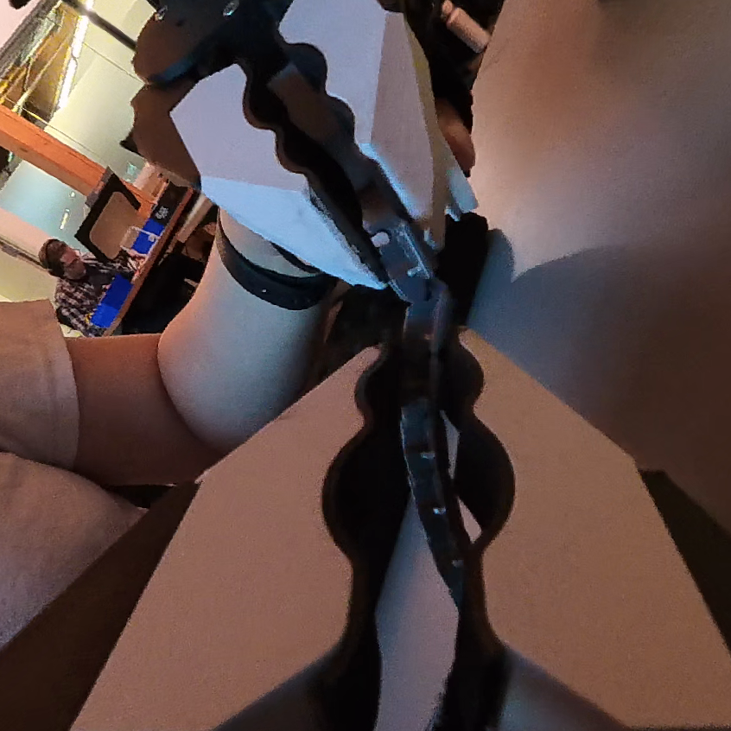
The distance from the camera to the point at (506, 137) is 34 cm.
Relative to the camera, the point at (708, 537) sits at a depth of 8 cm.
The depth of the point at (292, 599) is 8 cm.
Judging by eye, the point at (642, 144) is 23 cm from the camera.
As the crow flies, the point at (506, 137) to the point at (642, 144) is 12 cm.
In this photo, of the point at (481, 471) and the point at (324, 224), the more distant one is the point at (324, 224).
The 3D distance between the point at (324, 224) and the point at (481, 471) comes to 7 cm.
